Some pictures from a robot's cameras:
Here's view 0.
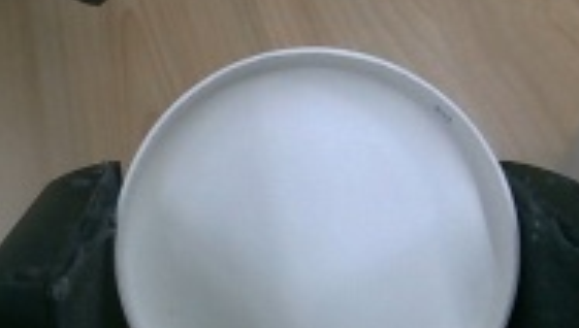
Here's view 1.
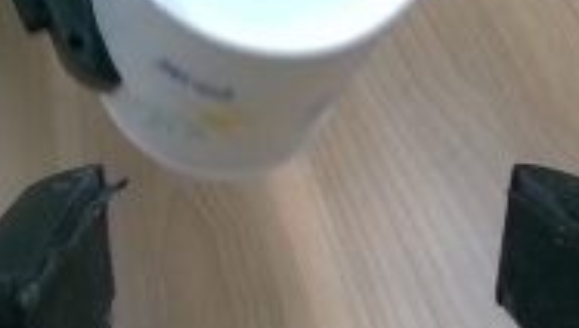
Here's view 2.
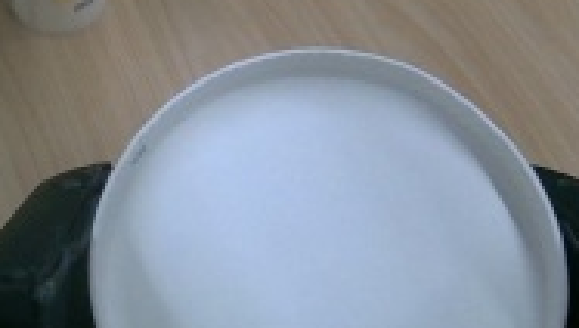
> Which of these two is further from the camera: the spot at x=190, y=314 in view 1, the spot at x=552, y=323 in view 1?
The spot at x=190, y=314 in view 1, I'd say.
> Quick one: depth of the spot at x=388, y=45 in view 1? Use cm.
Roughly 30.0 cm.
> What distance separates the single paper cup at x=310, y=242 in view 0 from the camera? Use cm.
It's roughly 8.7 cm from the lens.
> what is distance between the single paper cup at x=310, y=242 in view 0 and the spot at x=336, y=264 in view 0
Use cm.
About 0.4 cm apart.
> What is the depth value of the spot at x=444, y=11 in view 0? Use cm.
The depth is 30.4 cm.
